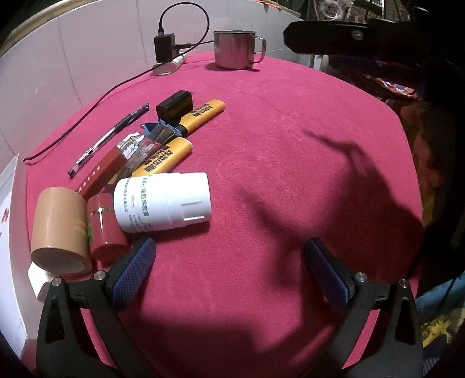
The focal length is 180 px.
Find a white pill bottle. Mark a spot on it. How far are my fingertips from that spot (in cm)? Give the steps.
Where the fingertips would meet: at (229, 236), depth ~ 13.1 cm
White pill bottle: at (163, 202), depth ~ 9.5 cm
Ahead = object depth - fingertip depth = 9.5 - 13.1 = -3.6 cm
Right of the fingertips ~ -3.7 cm
Down from the fingertips ~ -2.8 cm
Distance = sqrt(ahead**2 + right**2 + down**2) = sqrt((-3.6)**2 + (-3.7)**2 + (-2.8)**2) = 5.9 cm
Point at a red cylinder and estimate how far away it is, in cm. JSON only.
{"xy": [106, 230], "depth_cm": 8.9}
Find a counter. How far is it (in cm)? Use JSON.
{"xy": [291, 163], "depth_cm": 15.6}
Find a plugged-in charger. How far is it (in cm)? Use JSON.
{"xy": [164, 46], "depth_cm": 26.7}
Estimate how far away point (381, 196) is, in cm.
13.2
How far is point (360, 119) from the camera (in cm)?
21.4
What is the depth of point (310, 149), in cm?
16.8
